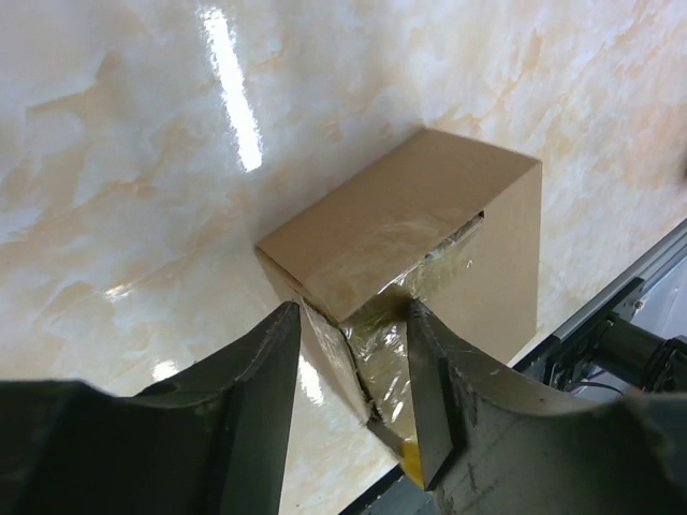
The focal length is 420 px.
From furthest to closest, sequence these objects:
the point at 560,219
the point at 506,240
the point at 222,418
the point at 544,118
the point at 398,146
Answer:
the point at 560,219 > the point at 544,118 > the point at 398,146 > the point at 506,240 > the point at 222,418

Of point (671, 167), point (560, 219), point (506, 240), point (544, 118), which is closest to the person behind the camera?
point (506, 240)

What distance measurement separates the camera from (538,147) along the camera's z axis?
0.269m

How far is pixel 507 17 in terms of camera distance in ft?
0.667

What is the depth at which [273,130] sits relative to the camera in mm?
154

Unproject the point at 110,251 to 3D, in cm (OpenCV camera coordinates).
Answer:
(-7.8, -0.2, 13.7)

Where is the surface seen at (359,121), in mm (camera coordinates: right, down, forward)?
(4, -57, 176)

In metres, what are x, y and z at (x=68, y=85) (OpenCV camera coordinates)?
(-0.076, -0.047, 0.113)

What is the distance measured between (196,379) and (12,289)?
85 mm

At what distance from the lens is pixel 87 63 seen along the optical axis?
11.3 centimetres

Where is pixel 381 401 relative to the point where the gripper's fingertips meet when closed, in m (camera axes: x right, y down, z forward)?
(0.011, 0.034, 0.004)

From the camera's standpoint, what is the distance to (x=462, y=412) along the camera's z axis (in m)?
0.069

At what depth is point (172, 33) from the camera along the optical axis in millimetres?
122

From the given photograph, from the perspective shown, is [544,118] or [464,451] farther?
[544,118]

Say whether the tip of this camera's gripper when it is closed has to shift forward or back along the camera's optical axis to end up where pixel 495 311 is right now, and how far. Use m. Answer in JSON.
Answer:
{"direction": "forward", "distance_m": 0.038}

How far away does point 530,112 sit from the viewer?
0.248 m

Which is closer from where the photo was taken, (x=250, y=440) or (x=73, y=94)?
(x=250, y=440)

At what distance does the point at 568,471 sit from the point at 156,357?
0.157 metres

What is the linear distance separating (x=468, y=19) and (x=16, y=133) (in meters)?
0.180

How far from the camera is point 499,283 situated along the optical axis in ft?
0.588

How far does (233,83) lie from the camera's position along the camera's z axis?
139 mm

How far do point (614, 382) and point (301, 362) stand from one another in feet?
1.633

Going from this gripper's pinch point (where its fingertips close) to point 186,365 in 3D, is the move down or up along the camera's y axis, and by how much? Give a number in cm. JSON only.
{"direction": "down", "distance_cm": 2.5}

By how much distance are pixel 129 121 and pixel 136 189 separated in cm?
2.1

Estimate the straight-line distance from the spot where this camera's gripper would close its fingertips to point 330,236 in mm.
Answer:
30

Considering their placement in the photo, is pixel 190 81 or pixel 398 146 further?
pixel 398 146

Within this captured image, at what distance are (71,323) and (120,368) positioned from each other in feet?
0.089
